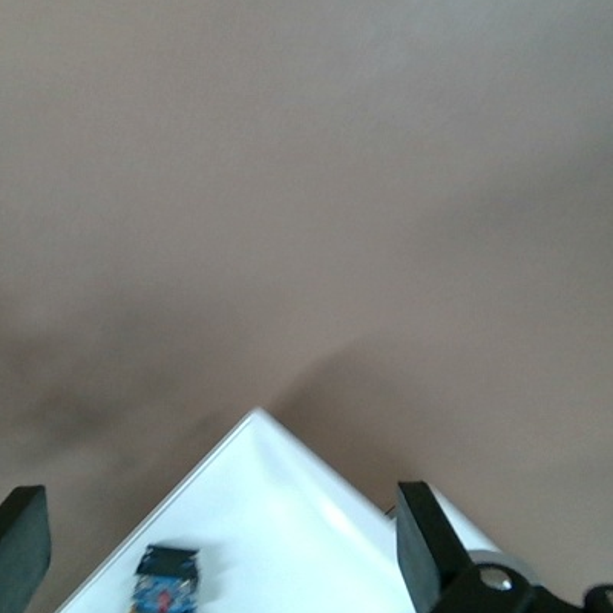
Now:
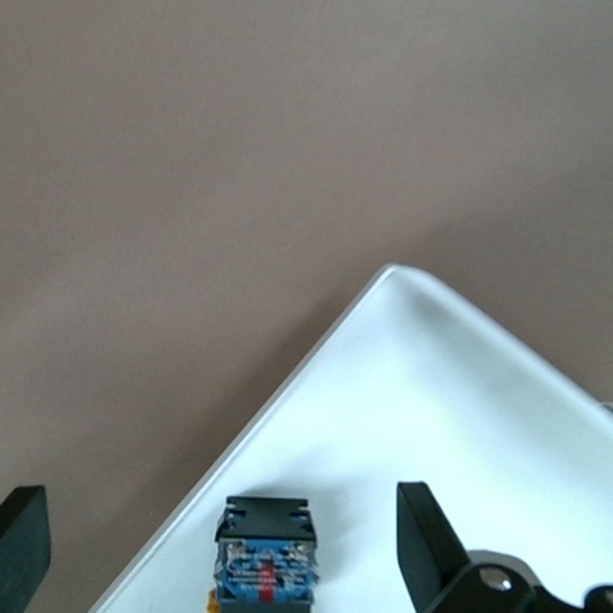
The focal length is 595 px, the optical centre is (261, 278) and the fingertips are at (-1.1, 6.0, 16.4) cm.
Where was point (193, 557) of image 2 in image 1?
[122, 583]
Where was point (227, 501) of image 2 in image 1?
[147, 548]
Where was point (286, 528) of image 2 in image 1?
[178, 570]
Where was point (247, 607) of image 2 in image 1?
out of view
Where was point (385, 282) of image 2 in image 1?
[248, 424]
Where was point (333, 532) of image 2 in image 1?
[213, 571]
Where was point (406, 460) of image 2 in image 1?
[260, 531]
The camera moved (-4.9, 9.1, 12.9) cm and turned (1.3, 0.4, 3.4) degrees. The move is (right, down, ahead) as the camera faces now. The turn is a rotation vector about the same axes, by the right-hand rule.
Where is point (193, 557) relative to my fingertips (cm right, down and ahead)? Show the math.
Same point in image 1: (122, 583)
Lens distortion: small
Without the rotation = (122, 583) rotated by (-1.3, -0.4, -3.4) degrees = (135, 609)
Disparity in x = 135 - 193 = -58 px
Pixels from centre = 135 - 261 = -126 px
Depth = (focal length * move right - pixels from centre * move ahead) / disparity = (595 * (-4.9) - (-126) * 12.9) / (-58) = (-2915.5 - (-1625.4)) / (-58) = -1290.1 / (-58) = 22.2 cm
Right of the camera = (x - centre x) * depth / focal length = (193 - 261) * 22.2 / 595 = -2.5 cm
Down from the camera = (y - centre y) * depth / focal length = (557 - 278) * 22.2 / 595 = 10.4 cm
From the fingertips = (right, down, depth) - fingertips = (-2.5, 10.4, 22.2) - (-1.1, 6.0, 16.4) = (-1.4, 4.4, 5.8) cm
Between the fingers? no
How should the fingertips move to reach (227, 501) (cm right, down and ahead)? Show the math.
Same point in image 1: (147, 548)
Lens distortion: small
Without the rotation = (147, 548) rotated by (-1.3, -0.4, -3.4) degrees = (158, 571)
Disparity in y = 571 - 501 = 70 px
Pixels from centre = 571 - 278 = 293 px
Depth = (focal length * move down - pixels from centre * move ahead) / disparity = (595 * 9.1 - 293 * 12.9) / 70 = (5414.5 - 3779.7) / 70 = 1634.8 / 70 = 23.4 cm
Right of the camera = (x - centre x) * depth / focal length = (227 - 261) * 23.4 / 595 = -1.3 cm
Down from the camera = (y - centre y) * depth / focal length = (501 - 278) * 23.4 / 595 = 8.8 cm
From the fingertips = (right, down, depth) - fingertips = (-1.3, 8.8, 23.4) - (-1.1, 6.0, 16.4) = (-0.2, 2.8, 7.0) cm
Between the fingers? no
